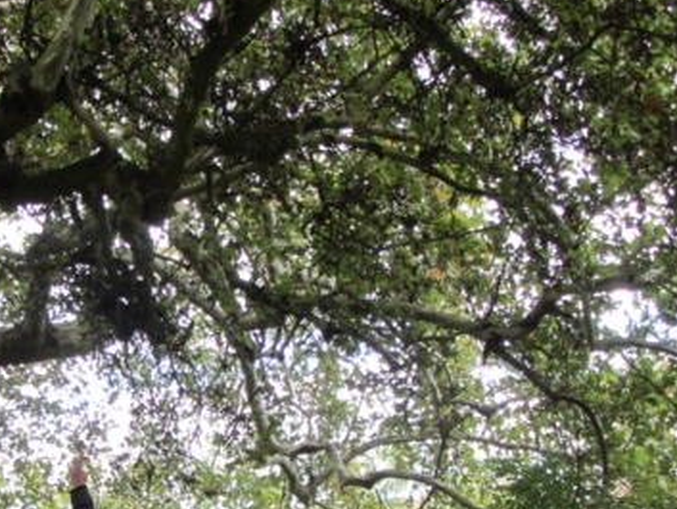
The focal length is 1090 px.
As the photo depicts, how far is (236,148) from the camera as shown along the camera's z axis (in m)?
7.43

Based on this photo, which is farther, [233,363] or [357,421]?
[357,421]

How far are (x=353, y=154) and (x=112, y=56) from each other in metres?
2.41

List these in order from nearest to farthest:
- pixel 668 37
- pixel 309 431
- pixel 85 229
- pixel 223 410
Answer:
pixel 668 37 < pixel 85 229 < pixel 223 410 < pixel 309 431

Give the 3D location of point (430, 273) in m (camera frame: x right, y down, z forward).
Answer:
(0.81, 0.18, 9.98)

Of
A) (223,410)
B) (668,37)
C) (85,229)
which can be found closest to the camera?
(668,37)

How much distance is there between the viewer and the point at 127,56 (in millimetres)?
7910

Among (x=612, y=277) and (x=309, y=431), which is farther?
(x=309, y=431)

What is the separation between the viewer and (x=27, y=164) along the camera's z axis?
28.2 ft

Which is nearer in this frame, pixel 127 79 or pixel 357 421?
pixel 127 79

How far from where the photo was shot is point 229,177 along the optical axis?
26.1 ft

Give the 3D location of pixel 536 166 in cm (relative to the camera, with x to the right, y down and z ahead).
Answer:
(125, -55, 735)

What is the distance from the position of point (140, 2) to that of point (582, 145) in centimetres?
306

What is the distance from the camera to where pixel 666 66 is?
27.9 ft

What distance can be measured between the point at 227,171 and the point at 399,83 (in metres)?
1.75

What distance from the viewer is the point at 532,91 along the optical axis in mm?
6960

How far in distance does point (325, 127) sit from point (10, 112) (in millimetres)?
2367

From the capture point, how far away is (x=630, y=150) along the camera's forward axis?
6696mm

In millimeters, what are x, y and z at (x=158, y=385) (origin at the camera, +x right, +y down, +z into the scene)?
(-1475, 1066, 8796)

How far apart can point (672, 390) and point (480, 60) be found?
14.1ft

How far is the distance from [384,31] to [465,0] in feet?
3.45

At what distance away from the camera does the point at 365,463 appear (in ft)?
45.1

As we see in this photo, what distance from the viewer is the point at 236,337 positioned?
28.5 feet
